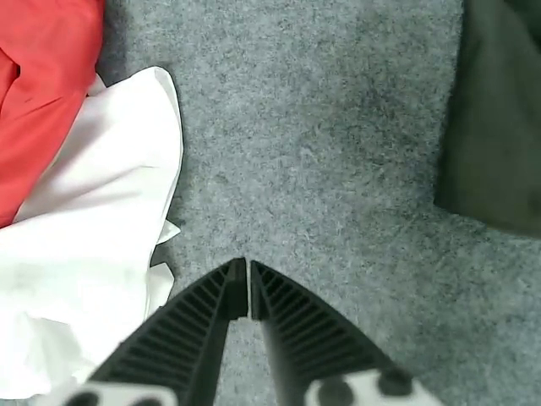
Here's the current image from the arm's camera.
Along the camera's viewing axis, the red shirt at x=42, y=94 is 22.5 centimetres out.
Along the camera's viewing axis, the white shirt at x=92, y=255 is 23.7 centimetres out.
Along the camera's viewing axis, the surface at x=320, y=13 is 26.2 centimetres out.
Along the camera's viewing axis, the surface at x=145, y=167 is 26.3 centimetres out.
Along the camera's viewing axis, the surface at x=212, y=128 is 27.1 centimetres out.
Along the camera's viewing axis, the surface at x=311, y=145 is 26.5 centimetres out.
